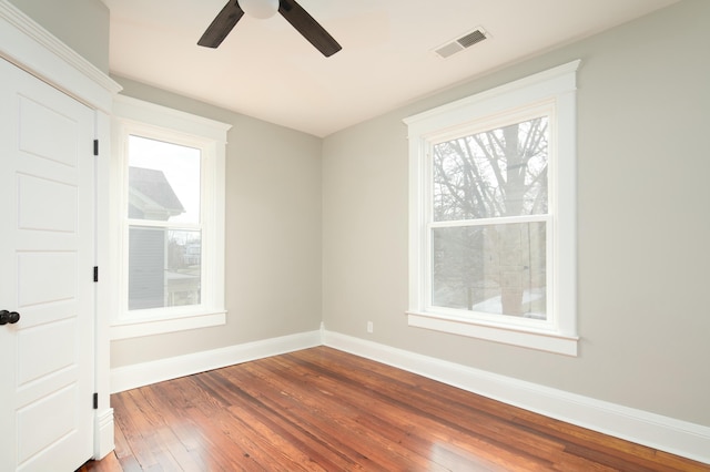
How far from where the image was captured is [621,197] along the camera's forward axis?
2.48 meters

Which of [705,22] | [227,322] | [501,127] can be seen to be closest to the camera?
[705,22]

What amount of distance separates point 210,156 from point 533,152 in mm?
3264

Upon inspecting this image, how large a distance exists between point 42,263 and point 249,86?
7.67 feet

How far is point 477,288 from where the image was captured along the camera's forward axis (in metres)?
3.36

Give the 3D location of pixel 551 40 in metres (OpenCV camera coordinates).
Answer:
(1.50, -1.49, 2.69)

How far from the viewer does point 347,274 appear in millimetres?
4547

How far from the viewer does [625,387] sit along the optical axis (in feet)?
7.97

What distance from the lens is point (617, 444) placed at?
7.60 ft

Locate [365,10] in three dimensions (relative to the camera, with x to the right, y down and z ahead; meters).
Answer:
(0.07, -1.50, 2.35)

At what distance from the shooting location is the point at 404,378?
3.52 meters

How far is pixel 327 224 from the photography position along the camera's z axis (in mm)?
4859

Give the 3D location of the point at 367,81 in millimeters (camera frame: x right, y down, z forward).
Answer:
(121, -1466, 3342)

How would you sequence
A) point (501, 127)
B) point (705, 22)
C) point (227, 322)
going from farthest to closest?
point (227, 322)
point (501, 127)
point (705, 22)

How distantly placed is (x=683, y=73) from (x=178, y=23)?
339 cm

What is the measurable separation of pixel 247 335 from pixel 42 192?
8.84ft

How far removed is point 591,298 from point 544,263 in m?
0.44

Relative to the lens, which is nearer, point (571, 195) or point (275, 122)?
point (571, 195)

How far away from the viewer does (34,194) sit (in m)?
1.80

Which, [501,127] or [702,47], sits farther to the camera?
[501,127]

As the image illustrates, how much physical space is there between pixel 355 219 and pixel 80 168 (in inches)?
113

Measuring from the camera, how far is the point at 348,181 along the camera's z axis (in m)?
4.55

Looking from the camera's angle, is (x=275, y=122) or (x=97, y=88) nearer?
(x=97, y=88)
